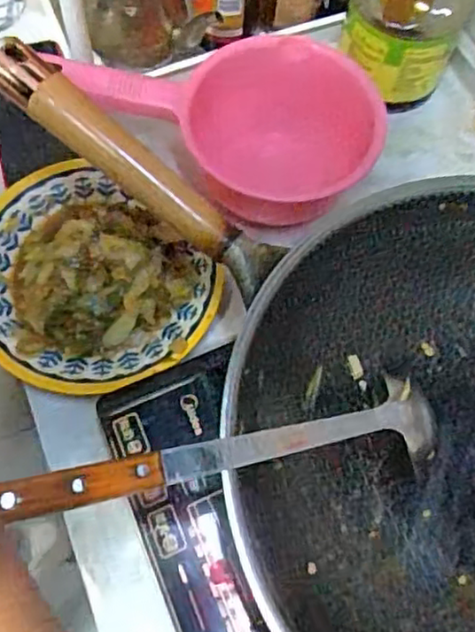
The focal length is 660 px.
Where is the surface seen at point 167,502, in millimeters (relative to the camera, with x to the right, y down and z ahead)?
(-45, 116, 431)

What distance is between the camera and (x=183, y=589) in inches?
16.40

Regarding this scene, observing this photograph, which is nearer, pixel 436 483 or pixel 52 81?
pixel 52 81

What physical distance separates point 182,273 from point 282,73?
0.632ft

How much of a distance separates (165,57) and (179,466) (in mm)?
405

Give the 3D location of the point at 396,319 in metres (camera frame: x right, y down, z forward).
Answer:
(0.111, 0.002, 0.469)

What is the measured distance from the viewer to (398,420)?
15.30 inches

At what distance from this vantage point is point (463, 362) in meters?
0.472

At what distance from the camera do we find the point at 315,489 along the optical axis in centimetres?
42.9

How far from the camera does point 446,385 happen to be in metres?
0.467

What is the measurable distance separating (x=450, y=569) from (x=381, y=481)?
62 mm

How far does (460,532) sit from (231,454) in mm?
176

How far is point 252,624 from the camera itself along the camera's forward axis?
1.344ft

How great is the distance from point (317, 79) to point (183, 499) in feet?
1.152

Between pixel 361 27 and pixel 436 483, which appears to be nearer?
pixel 436 483

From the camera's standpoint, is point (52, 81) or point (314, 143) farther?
point (314, 143)

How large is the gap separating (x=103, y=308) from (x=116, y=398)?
0.228 ft

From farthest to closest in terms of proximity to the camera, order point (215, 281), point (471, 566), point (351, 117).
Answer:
1. point (351, 117)
2. point (215, 281)
3. point (471, 566)

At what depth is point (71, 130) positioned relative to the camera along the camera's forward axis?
0.389 m

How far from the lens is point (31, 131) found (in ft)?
2.326

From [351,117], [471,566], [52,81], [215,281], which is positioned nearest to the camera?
[52,81]

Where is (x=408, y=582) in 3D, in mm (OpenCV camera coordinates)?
(101, 157, 418)

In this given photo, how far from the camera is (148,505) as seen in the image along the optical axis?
430 millimetres
